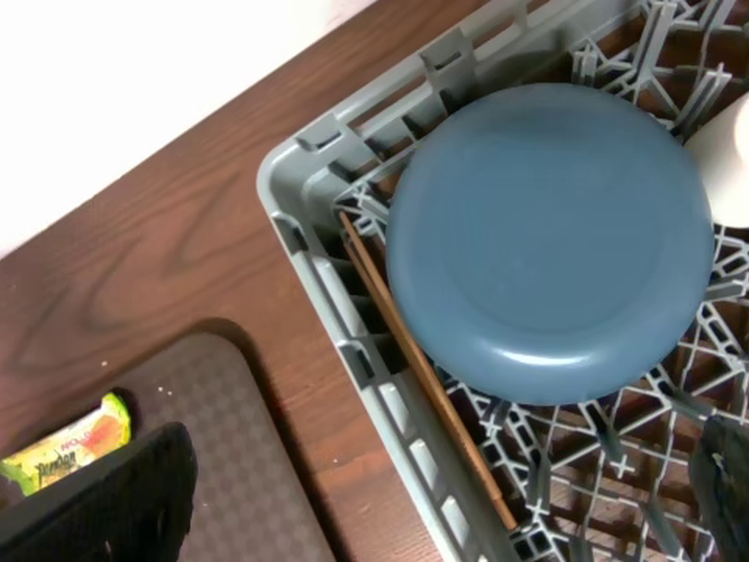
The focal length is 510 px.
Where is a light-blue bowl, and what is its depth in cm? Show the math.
Pixel: (553, 234)
Opposite edges: (387, 244), (712, 244)
Span in pixels = 712 − 387 = 325 px
Actual span ≈ 17.9 cm
Distance from the camera = focal length × actual span ÷ span in pixels = 510 × 17.9 ÷ 325 = 28.1 cm
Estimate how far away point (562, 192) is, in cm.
27.1
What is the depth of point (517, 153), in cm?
27.8
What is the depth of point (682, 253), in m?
0.26
